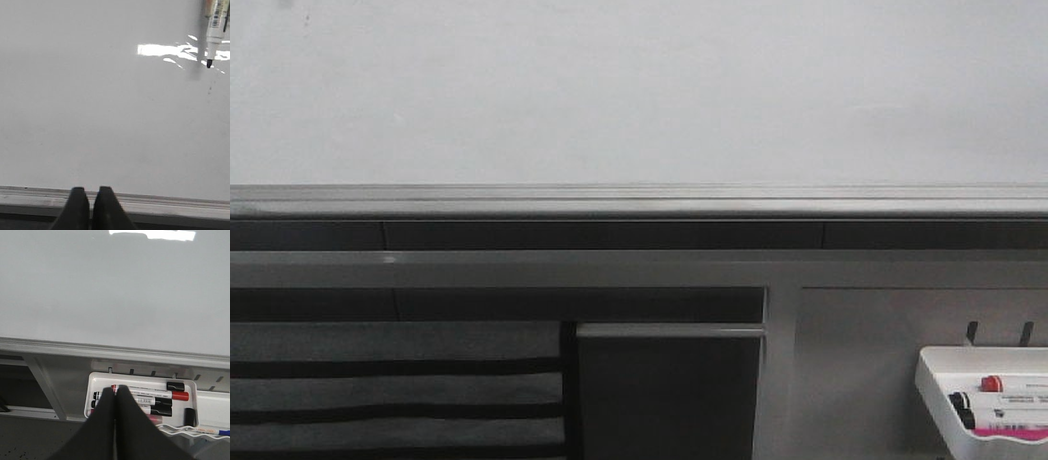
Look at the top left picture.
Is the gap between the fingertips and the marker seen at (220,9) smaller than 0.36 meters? yes
